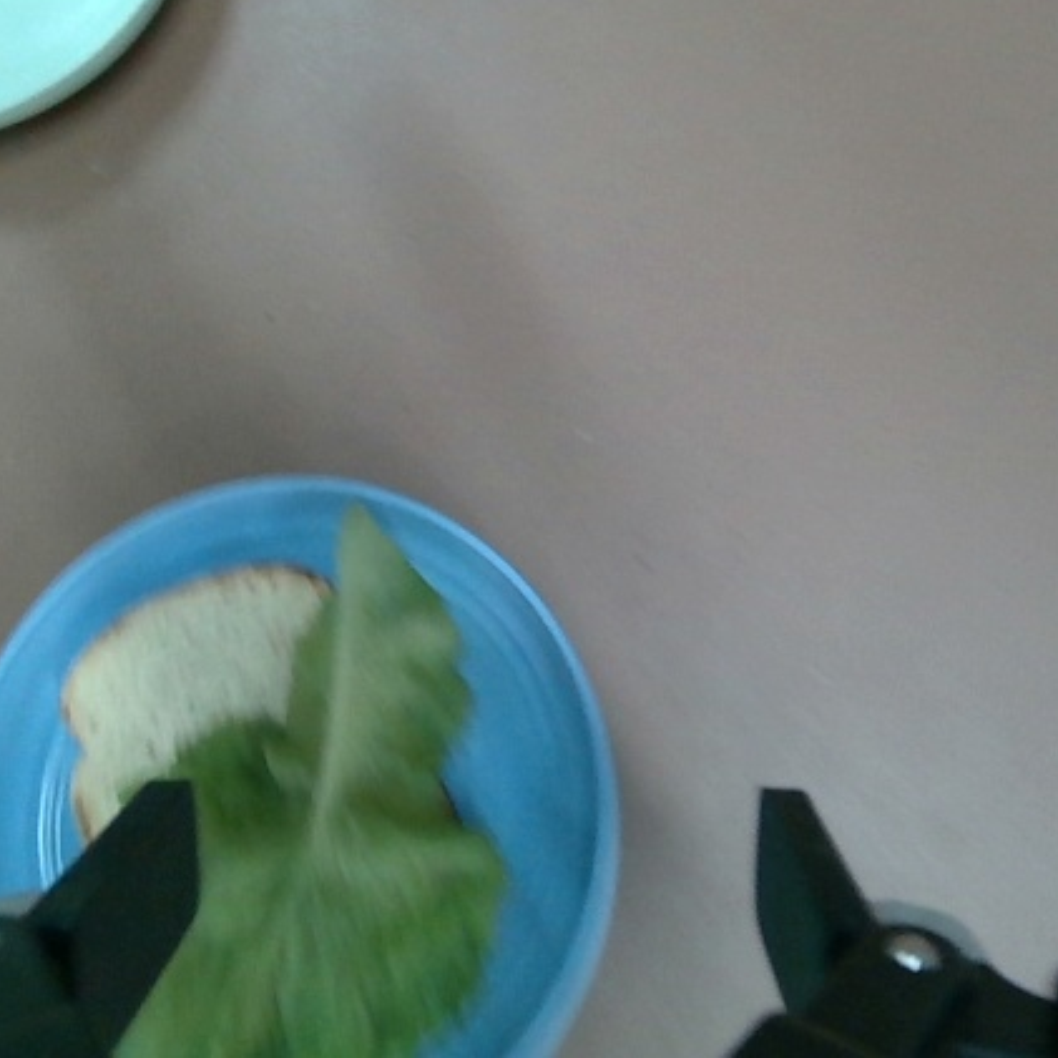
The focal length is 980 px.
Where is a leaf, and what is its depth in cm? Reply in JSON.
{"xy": [338, 938], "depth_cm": 26.4}
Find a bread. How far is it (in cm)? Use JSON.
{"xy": [194, 662], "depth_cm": 29.3}
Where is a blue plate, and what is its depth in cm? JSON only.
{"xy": [529, 775], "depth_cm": 28.9}
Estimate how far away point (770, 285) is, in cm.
33.8
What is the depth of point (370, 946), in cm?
26.5
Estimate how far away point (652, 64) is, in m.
0.363
